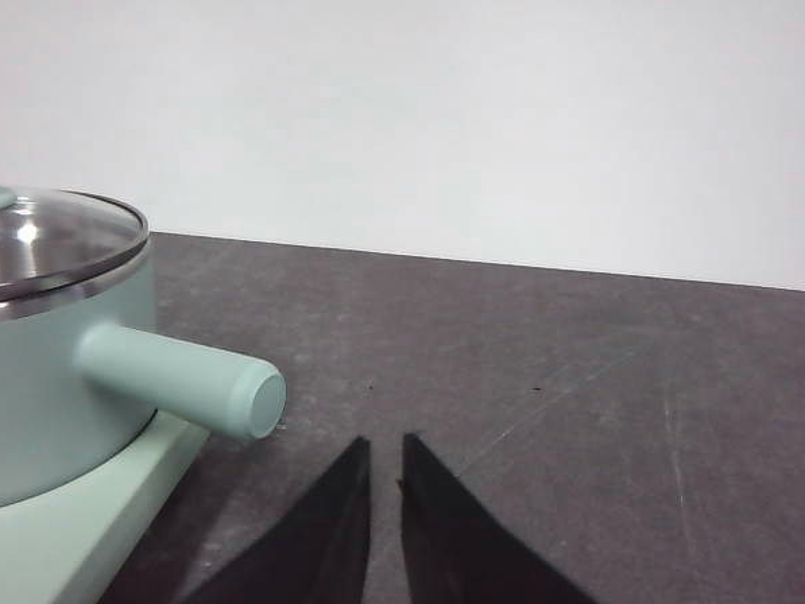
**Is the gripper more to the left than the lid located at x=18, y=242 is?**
No.

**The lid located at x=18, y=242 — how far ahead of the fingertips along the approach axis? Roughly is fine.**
Approximately 16 centimeters.

